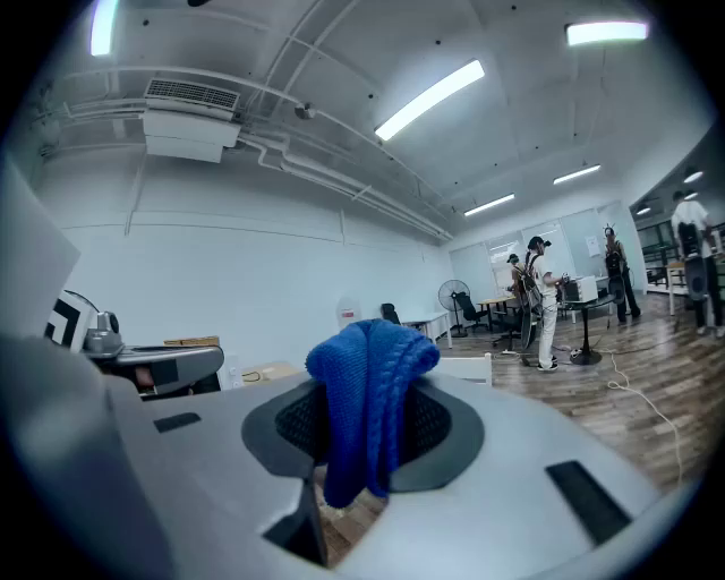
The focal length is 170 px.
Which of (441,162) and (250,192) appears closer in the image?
(250,192)

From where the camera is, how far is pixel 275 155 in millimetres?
1646

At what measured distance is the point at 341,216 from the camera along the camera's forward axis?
270.8 centimetres

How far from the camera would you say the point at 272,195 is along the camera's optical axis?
77.85 inches

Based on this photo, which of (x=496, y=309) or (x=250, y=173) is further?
(x=496, y=309)

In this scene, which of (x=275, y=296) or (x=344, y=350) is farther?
(x=275, y=296)

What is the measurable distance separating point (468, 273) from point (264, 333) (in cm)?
497.8

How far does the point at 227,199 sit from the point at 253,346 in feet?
5.571

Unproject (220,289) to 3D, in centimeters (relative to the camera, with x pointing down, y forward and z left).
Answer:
(4.5, 141.7, 145.0)

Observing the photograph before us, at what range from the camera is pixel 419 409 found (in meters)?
0.068

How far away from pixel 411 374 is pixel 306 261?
224.6 cm

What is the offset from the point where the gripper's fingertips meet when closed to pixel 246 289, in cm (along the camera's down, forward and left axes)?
(-0.6, 149.0, 124.6)

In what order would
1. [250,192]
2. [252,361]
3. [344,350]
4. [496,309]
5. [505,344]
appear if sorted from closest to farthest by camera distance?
[344,350] → [252,361] → [250,192] → [505,344] → [496,309]

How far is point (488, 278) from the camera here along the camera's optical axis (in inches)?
158.07

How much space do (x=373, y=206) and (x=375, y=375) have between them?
120.70 inches

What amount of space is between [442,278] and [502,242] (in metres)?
1.901

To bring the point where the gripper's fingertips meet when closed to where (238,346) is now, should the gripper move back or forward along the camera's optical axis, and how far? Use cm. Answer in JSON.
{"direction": "forward", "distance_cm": 131.3}

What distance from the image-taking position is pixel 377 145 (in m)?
1.780

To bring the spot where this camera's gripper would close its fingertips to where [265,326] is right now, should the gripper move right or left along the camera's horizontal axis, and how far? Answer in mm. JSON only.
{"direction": "left", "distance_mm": 1053}

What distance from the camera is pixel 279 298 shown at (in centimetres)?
182.1

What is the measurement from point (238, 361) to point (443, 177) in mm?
4484

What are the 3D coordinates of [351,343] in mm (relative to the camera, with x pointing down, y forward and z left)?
(31, 88, 7)

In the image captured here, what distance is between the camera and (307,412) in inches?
2.68

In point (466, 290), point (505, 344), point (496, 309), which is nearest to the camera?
point (505, 344)

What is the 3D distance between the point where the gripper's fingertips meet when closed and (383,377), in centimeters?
3.6

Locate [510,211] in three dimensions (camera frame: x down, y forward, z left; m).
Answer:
(-1.934, 3.503, -3.797)

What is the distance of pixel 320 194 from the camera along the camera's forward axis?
2507 millimetres
